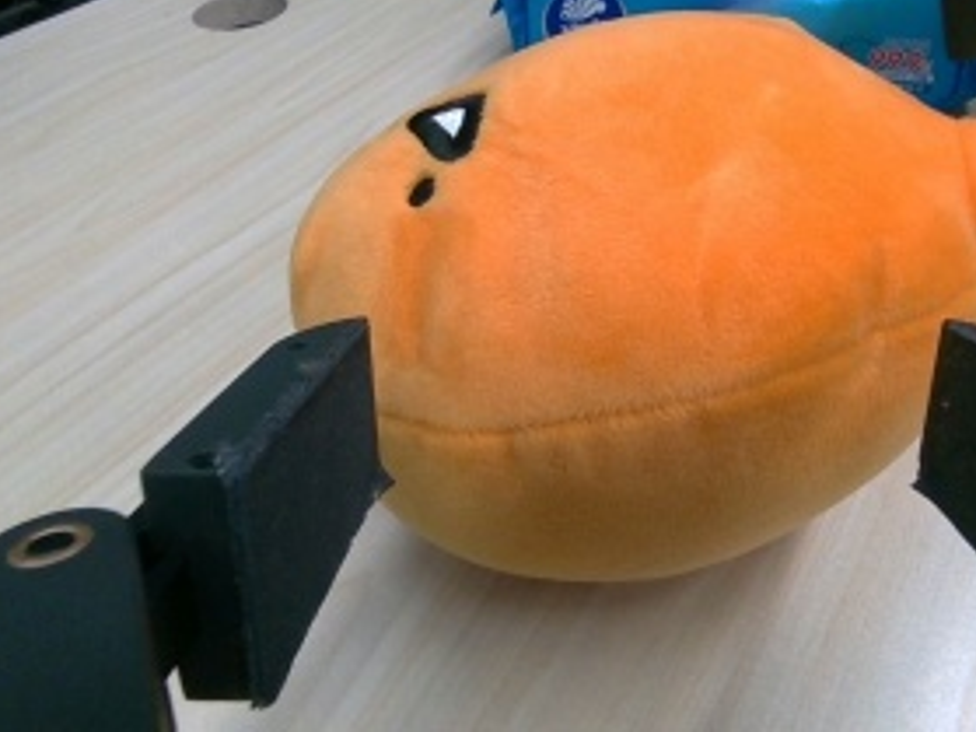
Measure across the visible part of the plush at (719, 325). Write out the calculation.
True size ≈ 9.8 cm
Endpoints: (570, 37), (816, 512)
Size in the image = √((816 - 570)² + (512 - 37)²) = 535 px
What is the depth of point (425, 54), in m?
0.37
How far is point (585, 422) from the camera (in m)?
0.12
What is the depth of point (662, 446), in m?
0.12
